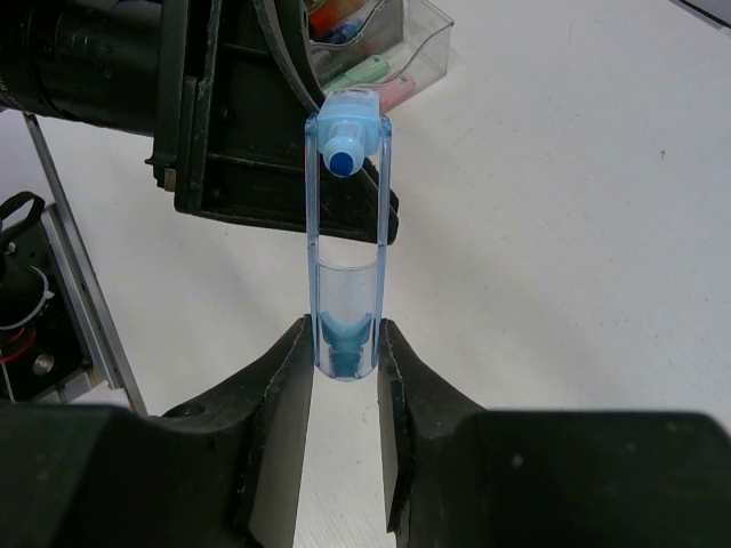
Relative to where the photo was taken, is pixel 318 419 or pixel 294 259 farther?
pixel 294 259

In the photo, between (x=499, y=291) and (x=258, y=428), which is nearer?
(x=258, y=428)

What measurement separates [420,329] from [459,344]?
3.5 centimetres

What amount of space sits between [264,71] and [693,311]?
37.7 cm

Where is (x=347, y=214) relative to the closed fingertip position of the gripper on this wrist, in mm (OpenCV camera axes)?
(-1, -44, 33)

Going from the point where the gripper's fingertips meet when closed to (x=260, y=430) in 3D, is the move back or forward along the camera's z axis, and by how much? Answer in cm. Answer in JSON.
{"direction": "back", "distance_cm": 7.9}

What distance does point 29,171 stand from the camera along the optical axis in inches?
20.25

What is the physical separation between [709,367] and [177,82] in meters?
0.405

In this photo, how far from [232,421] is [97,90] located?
177 mm

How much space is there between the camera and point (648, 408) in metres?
0.336

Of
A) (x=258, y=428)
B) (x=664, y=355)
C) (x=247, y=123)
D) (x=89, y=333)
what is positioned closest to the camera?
(x=258, y=428)

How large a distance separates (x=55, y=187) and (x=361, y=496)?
47.3cm

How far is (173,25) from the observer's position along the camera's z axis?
160 mm

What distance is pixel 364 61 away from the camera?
0.507 m

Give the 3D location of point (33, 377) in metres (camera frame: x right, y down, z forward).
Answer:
(-0.300, 0.088, 0.400)

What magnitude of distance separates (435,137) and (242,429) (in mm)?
448

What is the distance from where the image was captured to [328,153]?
0.127 metres

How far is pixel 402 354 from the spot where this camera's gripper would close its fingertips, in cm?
4.1

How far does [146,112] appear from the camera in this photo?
0.185 metres

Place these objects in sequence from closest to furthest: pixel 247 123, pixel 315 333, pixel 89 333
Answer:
pixel 315 333, pixel 247 123, pixel 89 333

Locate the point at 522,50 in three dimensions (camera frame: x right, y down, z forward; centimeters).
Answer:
(17.8, -26.1, 50.3)

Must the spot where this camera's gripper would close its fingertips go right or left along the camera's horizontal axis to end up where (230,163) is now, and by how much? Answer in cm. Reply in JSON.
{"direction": "left", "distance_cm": 4.5}

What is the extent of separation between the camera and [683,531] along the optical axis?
1.16 inches

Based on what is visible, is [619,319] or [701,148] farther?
[701,148]

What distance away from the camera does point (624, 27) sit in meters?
0.499

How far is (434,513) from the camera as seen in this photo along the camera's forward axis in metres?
0.054

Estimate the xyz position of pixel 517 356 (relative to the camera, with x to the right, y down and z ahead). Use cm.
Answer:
(12.4, 6.2, 36.4)
